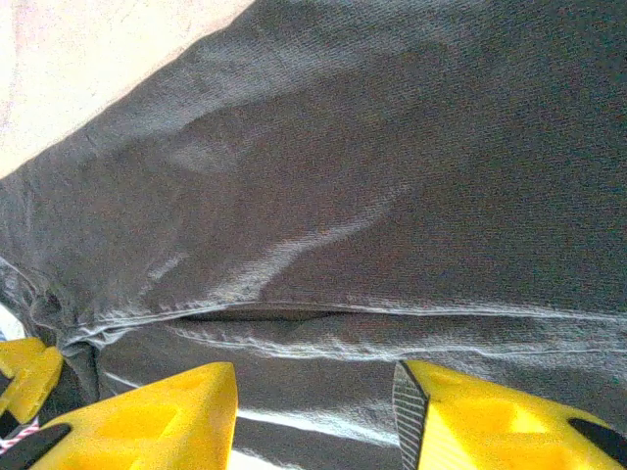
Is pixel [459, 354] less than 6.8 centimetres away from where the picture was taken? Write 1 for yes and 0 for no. 0
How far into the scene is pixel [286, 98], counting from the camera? 14.3 centimetres
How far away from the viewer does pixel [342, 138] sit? 13.6 centimetres
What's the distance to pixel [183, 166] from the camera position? 19.0 centimetres
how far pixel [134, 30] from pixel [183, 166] 6.4 centimetres
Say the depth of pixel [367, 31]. 11.8 centimetres
